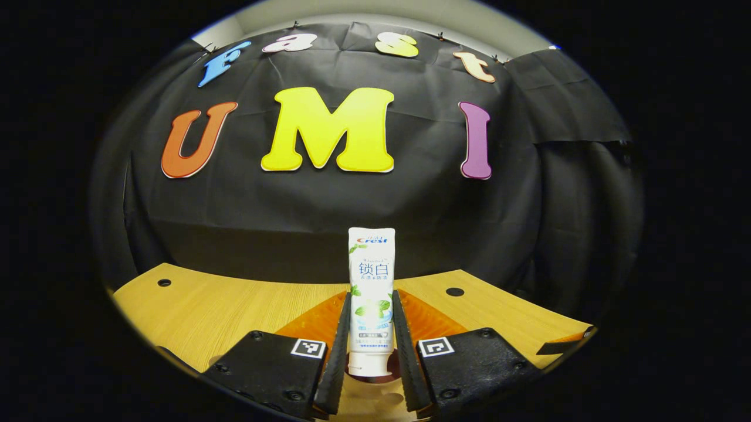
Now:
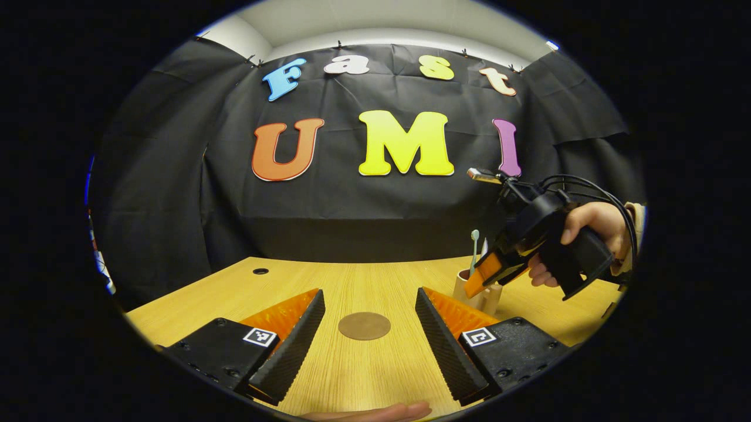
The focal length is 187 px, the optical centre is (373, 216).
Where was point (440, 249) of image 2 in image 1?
hidden
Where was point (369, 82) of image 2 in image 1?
[304, 58]
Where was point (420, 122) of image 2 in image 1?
[353, 100]
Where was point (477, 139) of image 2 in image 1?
[434, 125]
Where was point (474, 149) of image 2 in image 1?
[428, 138]
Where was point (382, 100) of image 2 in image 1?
[311, 75]
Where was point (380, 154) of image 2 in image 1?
[290, 142]
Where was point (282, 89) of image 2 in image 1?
[214, 74]
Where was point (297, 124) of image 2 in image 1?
[210, 110]
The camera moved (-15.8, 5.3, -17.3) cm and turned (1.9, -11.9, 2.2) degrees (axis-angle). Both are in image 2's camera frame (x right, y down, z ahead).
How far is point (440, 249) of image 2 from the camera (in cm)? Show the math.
In image 1: hidden, so can't triangulate
Depth by eye: about 68.1 cm
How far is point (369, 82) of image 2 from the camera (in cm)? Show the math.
In image 1: (304, 58)
Lens distortion: too large to triangulate
Depth by eye: about 62.7 cm
